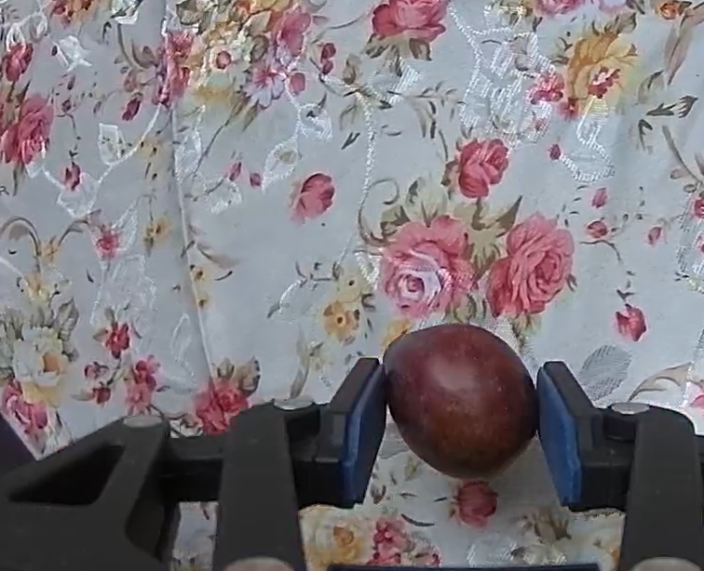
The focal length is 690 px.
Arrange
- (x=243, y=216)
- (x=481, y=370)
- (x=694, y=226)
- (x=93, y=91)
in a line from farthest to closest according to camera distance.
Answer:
(x=93, y=91), (x=243, y=216), (x=694, y=226), (x=481, y=370)

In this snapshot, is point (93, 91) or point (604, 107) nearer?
point (604, 107)

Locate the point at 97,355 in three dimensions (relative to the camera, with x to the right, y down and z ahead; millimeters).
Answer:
(-91, 26, 234)

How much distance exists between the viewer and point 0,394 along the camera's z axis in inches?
9.88

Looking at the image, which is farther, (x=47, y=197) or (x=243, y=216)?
(x=47, y=197)

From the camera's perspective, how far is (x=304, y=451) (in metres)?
0.098

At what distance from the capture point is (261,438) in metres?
0.089

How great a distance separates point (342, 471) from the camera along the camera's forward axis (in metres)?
0.097

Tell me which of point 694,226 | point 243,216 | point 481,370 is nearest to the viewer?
point 481,370

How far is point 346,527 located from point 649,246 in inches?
4.81

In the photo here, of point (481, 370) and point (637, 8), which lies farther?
point (637, 8)

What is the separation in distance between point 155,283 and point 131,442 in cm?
14.4

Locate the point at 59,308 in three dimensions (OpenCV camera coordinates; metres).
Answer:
(-0.108, 0.010, 0.241)

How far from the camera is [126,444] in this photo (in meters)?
0.088

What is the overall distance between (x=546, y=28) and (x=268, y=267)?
0.362 feet

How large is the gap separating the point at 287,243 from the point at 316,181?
0.068 ft

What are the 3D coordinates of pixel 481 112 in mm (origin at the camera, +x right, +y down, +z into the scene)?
(37, -50, 194)

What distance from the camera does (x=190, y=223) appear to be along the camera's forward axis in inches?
8.70

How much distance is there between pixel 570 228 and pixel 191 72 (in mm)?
134

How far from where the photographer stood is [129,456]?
0.277 feet

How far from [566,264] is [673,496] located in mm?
123

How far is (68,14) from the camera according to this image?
0.243 meters

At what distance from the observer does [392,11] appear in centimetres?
20.2
